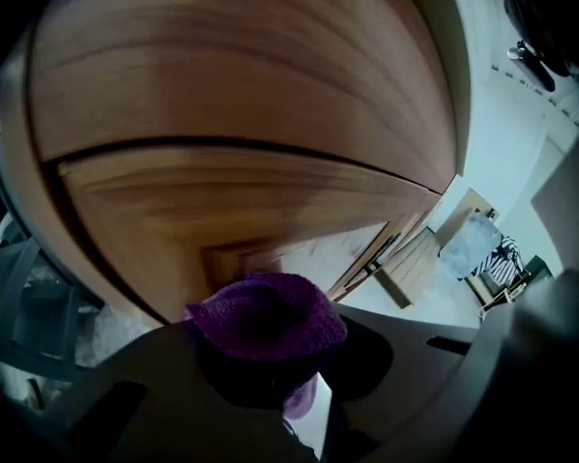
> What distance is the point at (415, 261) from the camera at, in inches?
About 41.9 in.
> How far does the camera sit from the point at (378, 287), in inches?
Close to 35.2 in.
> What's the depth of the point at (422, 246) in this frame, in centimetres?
The camera is 130.9 cm from the point at (422, 246).
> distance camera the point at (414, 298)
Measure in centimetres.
Around 76.2 cm.
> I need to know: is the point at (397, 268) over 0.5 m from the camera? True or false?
True.
